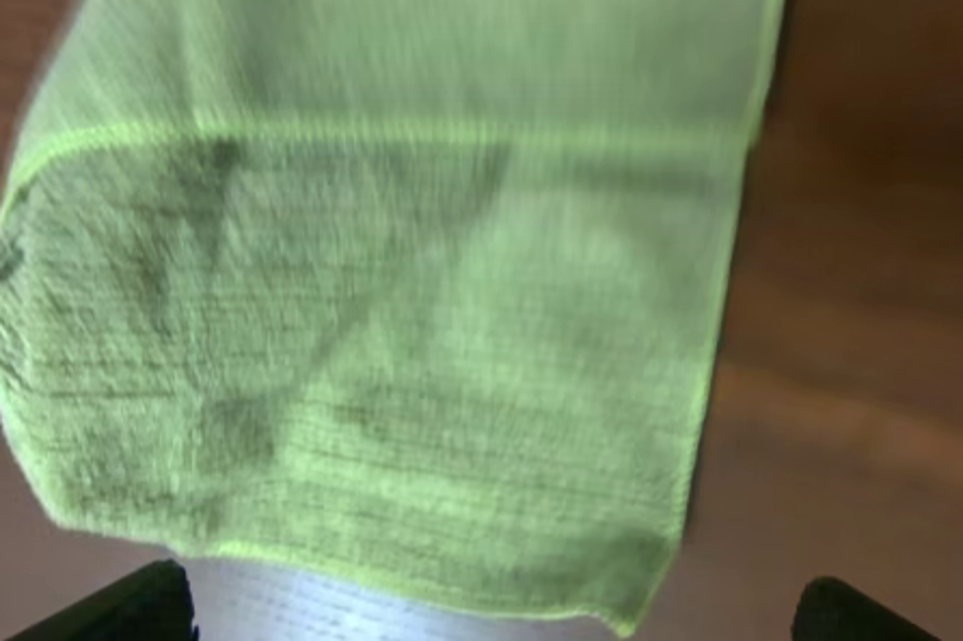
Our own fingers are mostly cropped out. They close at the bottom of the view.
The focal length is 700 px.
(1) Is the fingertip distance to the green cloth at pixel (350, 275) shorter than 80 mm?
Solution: nope
